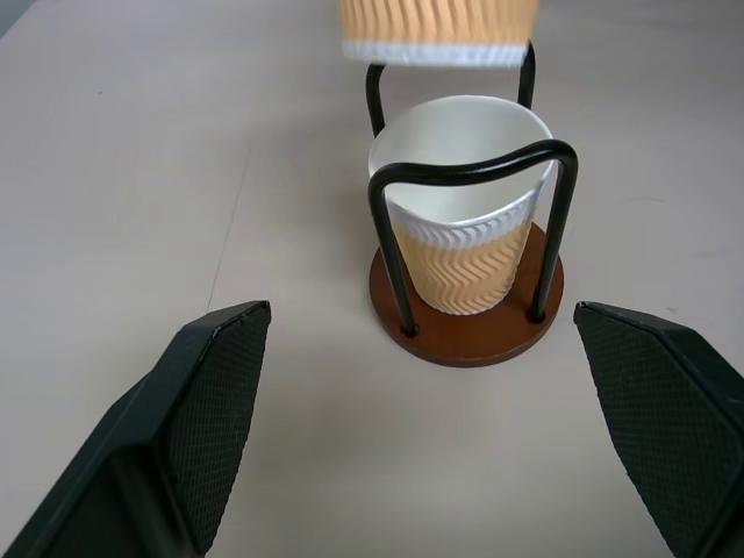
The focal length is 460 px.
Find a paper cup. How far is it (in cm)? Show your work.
Position in the image: (386, 31)
Opposite edges: (343, 33), (531, 33)
Size in the image = 531 − 343 = 188 px
Actual size ≈ 5.0 cm
Depth = focal length × actual size ÷ size in the image = 460 × 5.0 ÷ 188 = 12.2 cm
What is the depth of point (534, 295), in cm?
21.3
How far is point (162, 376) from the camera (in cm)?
6.7
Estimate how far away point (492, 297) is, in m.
0.220
